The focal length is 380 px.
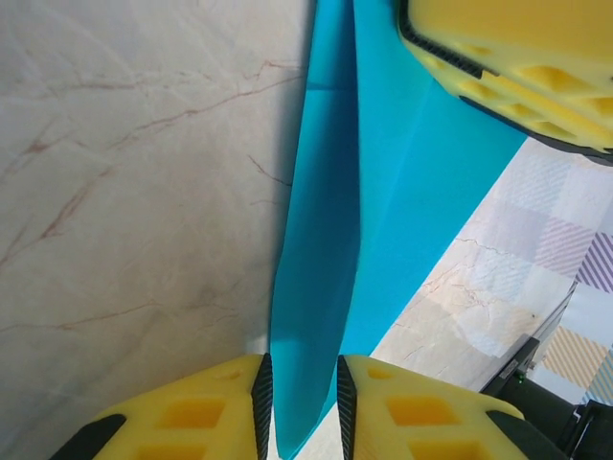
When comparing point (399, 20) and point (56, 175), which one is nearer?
point (56, 175)

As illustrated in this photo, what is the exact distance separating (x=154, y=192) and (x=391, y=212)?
0.069 metres

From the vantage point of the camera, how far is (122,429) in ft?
0.193

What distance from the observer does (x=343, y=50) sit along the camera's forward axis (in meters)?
0.075

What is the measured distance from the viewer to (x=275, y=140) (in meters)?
0.076

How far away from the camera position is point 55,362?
61 millimetres

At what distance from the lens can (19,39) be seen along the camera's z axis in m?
0.044

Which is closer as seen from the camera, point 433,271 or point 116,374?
point 116,374

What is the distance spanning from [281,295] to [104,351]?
1.57 inches

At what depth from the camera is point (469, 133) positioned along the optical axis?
0.369 ft

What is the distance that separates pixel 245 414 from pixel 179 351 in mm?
24

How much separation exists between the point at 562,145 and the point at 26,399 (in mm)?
133

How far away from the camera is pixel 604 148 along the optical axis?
89 mm

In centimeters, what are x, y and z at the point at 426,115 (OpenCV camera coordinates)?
(3.4, -3.1, 10.2)

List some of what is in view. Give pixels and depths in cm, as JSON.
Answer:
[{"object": "paper", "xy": [316, 268], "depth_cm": 9.4}]

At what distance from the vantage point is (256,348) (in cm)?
9.7

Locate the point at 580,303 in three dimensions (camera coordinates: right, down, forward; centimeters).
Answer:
(45.9, 11.8, 61.0)

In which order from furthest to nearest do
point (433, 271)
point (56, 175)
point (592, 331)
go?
point (592, 331), point (433, 271), point (56, 175)
